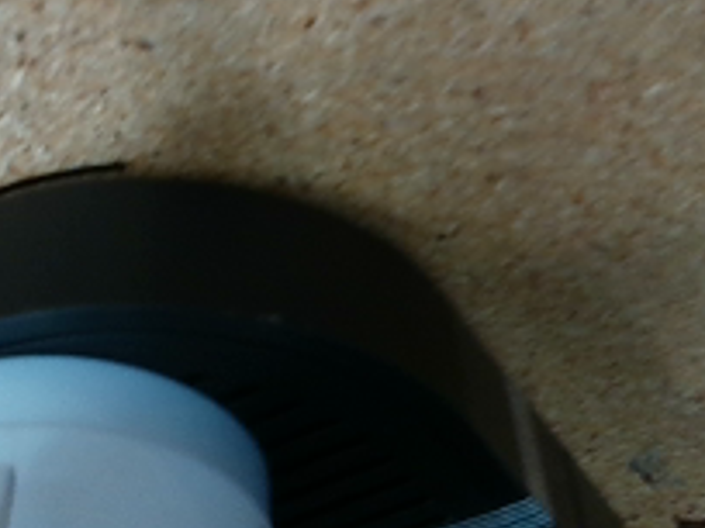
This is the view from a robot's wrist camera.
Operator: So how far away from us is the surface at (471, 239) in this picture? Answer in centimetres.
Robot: 17.6 centimetres.
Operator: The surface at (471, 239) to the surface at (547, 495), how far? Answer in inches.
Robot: 1.8 inches.
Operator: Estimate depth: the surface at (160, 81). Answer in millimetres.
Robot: 149 millimetres.
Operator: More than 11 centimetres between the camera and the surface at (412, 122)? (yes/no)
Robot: Yes.
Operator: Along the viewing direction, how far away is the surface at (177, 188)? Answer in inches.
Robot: 6.2 inches.
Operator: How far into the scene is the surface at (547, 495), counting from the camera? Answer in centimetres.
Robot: 18.6 centimetres.
